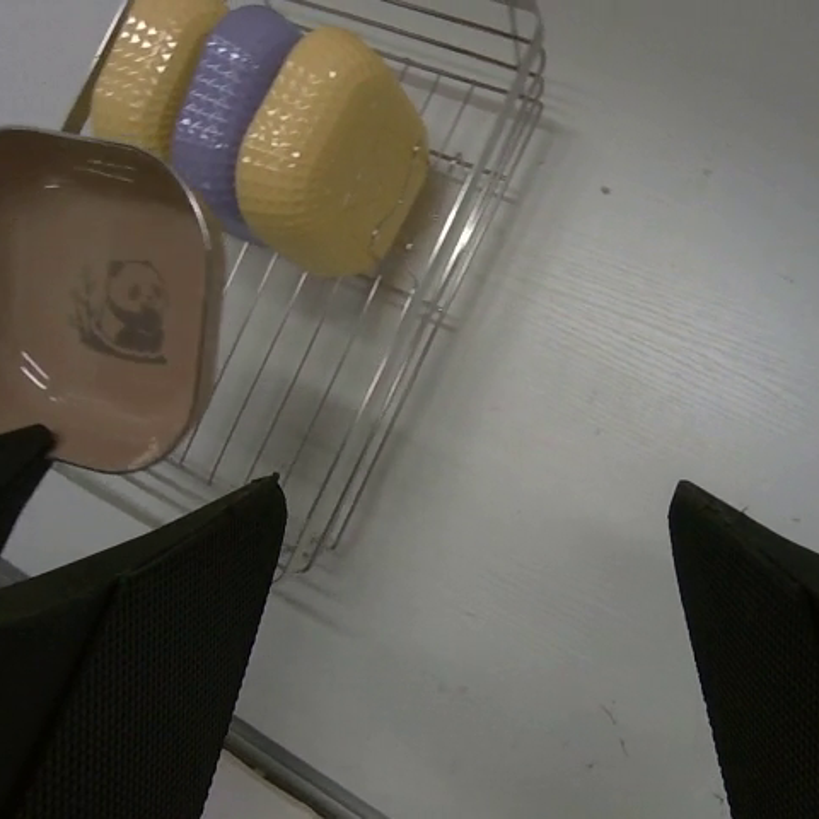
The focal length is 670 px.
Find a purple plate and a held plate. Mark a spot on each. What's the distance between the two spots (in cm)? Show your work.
Purple plate: at (239, 94), depth ≈ 39.8 cm
Held plate: at (92, 307), depth ≈ 32.8 cm
Gap across the image ≈ 14.7 cm
Depth gap = 39.8 - 32.8 = 7.0 cm
Straight-line distance = sqrt(gap across the image^2 + depth gap^2) = sqrt(14.7^2 + 7.0^2) = 16.3 cm
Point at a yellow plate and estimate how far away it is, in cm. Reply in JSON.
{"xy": [325, 154], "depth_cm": 39.0}
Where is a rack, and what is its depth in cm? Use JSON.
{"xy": [336, 475], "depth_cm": 51.5}
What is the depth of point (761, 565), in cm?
9.6
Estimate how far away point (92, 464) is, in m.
0.30
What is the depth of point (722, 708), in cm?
11.3
